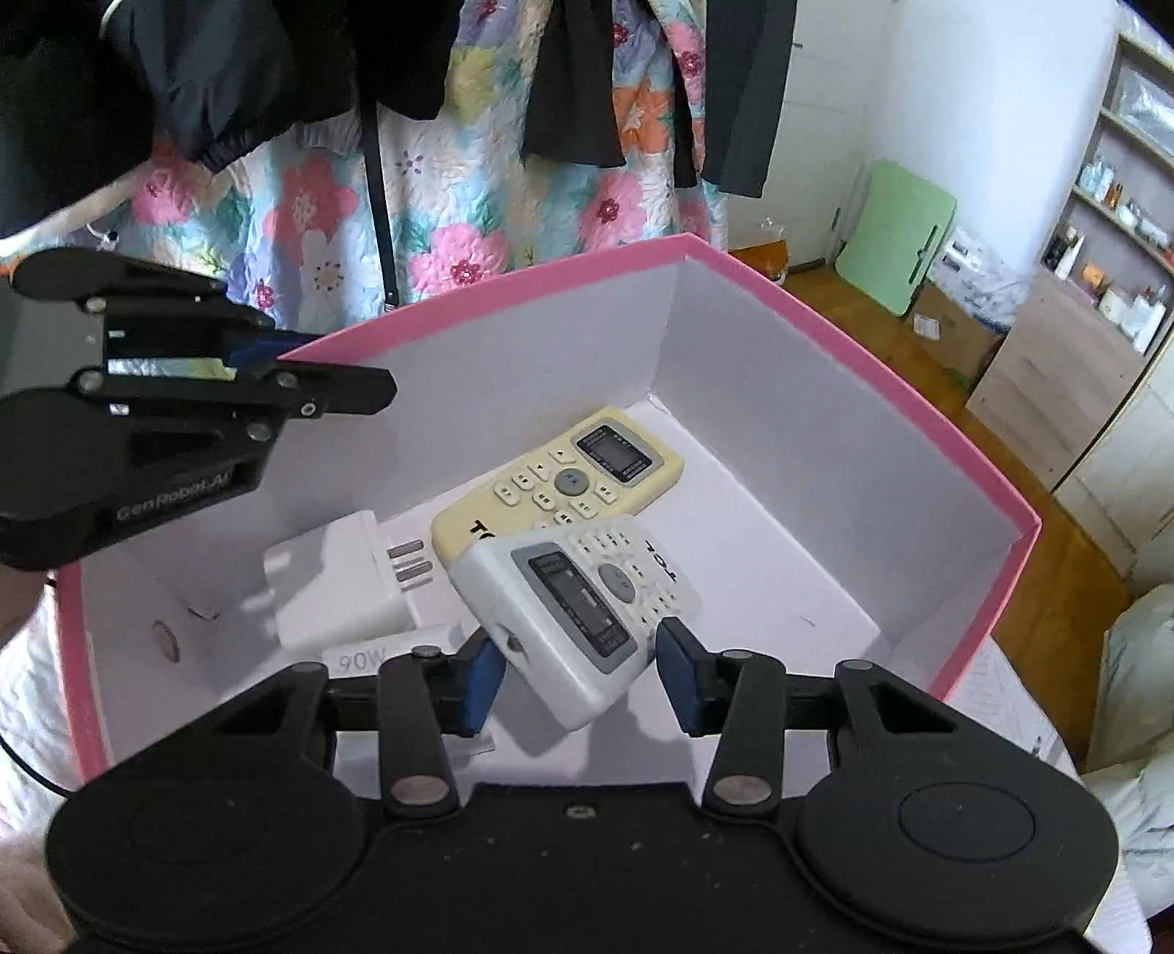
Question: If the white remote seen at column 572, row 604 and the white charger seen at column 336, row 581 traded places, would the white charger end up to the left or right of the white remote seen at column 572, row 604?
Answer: right

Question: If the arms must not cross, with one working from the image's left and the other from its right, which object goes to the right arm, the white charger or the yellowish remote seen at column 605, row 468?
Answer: the yellowish remote

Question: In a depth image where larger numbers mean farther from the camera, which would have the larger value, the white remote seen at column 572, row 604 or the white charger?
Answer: the white charger

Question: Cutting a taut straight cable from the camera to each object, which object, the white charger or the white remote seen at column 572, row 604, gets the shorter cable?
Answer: the white remote

